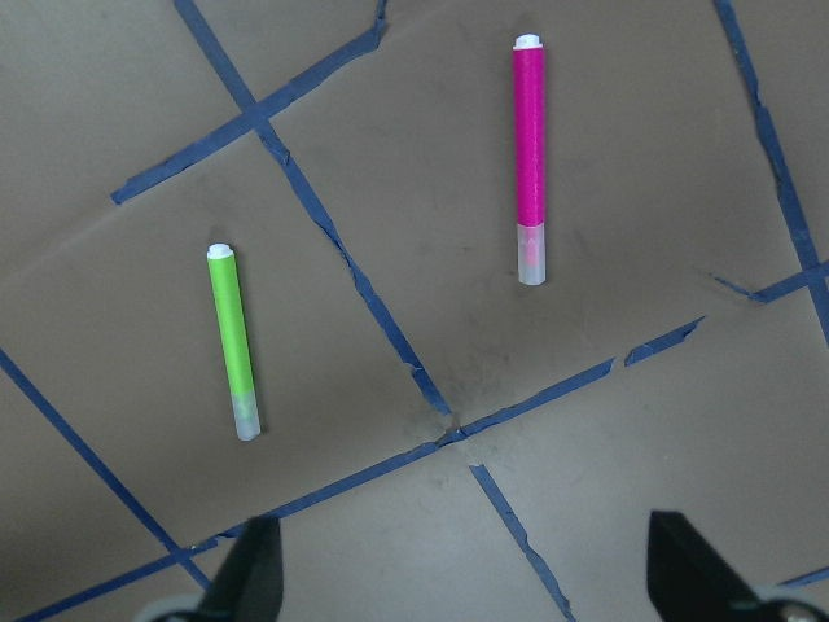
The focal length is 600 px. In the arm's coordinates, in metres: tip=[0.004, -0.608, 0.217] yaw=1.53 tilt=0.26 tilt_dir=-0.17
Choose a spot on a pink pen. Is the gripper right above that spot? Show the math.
Pink pen: pixel (527, 52)
Where the gripper would land: (448, 284)
Gap right in the picture: about 0.041 m
Gap up in the picture: about 0.129 m
Picture right, in the arm's axes = (cos(yaw), sin(yaw)) = (cos(1.53), sin(1.53)) = (0.041, 0.999)
Picture up, in the arm's axes = (-sin(yaw), cos(yaw)) = (-0.999, 0.041)
Move = gap right * picture right + gap up * picture up = 0.041 * (0.041, 0.999) + 0.129 * (-0.999, 0.041) = (-0.127, 0.046) m
Target = tip + move = (0.004, -0.608) + (-0.127, 0.046) = (-0.123, -0.562) m
Length of the move = sqrt((-0.127)^2 + 0.046^2) = 0.135 m
Lined up (within 0.02 m)? 0.135 >= 0.02, so no
